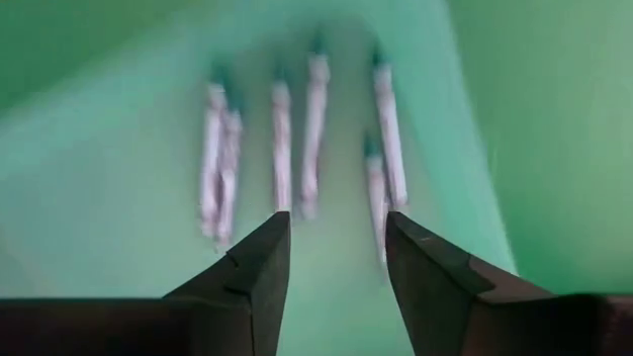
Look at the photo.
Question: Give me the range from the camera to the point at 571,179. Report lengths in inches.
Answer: About 6.8 in from the camera.

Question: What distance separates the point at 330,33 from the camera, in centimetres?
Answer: Roughly 14.7 cm from the viewpoint.

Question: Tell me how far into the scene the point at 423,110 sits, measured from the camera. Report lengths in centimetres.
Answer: Around 16.0 cm.

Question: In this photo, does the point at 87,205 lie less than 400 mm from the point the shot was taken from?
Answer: yes

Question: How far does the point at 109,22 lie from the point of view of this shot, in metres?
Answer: Roughly 0.146 m.

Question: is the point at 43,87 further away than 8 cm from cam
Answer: yes

